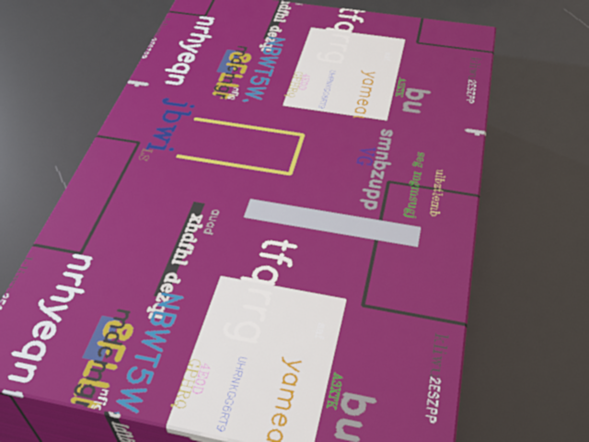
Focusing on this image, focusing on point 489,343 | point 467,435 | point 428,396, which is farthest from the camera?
point 489,343

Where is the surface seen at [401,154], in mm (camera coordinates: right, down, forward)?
(43, -27, 297)

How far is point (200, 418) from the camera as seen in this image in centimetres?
22.5

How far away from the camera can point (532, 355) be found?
30.4cm

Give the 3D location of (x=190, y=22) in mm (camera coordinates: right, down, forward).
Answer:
(-50, -95, 356)

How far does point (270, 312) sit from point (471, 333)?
4.10 inches

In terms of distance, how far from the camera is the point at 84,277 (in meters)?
0.260

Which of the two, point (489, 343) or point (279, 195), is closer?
point (279, 195)

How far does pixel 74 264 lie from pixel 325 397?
0.102 m

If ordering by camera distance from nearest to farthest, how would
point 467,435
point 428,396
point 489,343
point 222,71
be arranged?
point 428,396 < point 467,435 < point 489,343 < point 222,71

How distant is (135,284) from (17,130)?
18.1 centimetres

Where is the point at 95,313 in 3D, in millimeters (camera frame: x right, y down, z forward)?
(-67, 31, 250)

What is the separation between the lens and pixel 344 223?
0.274 m

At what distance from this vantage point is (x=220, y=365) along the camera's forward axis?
23.7cm

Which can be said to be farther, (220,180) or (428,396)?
(220,180)

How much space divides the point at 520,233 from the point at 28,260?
0.707ft

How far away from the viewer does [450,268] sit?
10.24 inches

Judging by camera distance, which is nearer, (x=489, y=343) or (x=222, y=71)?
(x=489, y=343)

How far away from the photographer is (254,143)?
0.302m

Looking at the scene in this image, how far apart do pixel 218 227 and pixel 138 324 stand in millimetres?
48

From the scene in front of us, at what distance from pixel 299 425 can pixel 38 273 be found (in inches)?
4.27

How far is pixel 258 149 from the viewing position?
30.0 centimetres

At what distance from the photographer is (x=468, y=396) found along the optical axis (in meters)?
0.293
